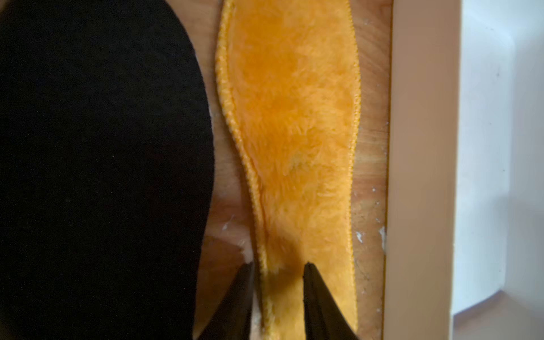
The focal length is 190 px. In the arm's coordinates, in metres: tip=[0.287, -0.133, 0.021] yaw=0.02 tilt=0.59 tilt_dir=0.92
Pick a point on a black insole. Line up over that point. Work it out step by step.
Black insole: at (106, 145)
Where the gripper would land: (275, 272)
Gap right in the image ≈ -0.065 m
Gap up in the image ≈ 0.058 m
Image right, in the arm's axes = (cos(yaw), sin(yaw)) = (cos(0.02), sin(0.02)) = (1.000, 0.020)
Image up, in the arm's axes = (-sin(yaw), cos(yaw)) = (-0.020, 1.000)
Move = gap right · image right + gap up · image up = -0.065 · (1.000, 0.020) + 0.058 · (-0.020, 1.000) = (-0.066, 0.057) m
Target = tip + move = (0.287, -0.133) + (-0.066, 0.057) = (0.221, -0.076) m
Length of the move = √((-0.066)² + 0.057²) = 0.087 m
Lined up already (within 0.02 m)? 0.087 ≥ 0.02, so no
